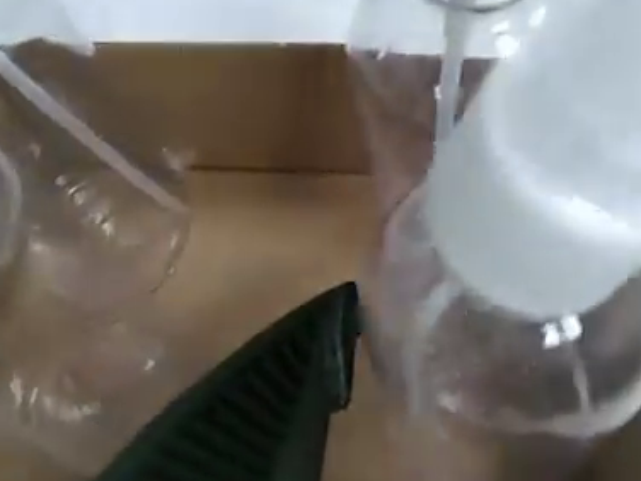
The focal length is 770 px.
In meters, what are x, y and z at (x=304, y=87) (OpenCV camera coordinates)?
(-0.004, -0.038, 0.192)

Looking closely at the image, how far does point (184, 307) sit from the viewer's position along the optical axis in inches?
8.21

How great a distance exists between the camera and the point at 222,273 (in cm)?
21.2

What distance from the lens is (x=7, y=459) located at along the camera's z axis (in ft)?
0.655

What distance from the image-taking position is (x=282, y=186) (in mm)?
221

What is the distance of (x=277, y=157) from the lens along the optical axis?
0.714 feet

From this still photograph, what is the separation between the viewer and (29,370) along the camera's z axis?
0.663 feet

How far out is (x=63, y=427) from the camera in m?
0.198

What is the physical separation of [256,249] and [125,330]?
0.039 m

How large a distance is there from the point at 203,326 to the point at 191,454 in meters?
0.110

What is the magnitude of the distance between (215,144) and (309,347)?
114mm

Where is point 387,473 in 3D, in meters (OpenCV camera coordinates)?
(0.016, 0.056, 0.185)

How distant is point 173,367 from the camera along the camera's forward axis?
20.1 centimetres

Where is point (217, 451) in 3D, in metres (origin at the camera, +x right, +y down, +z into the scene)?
(-0.012, 0.026, 0.098)

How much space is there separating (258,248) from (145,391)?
0.046 metres

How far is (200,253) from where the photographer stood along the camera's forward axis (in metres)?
0.216

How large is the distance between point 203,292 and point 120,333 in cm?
2.3

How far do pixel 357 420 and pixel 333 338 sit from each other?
0.257ft
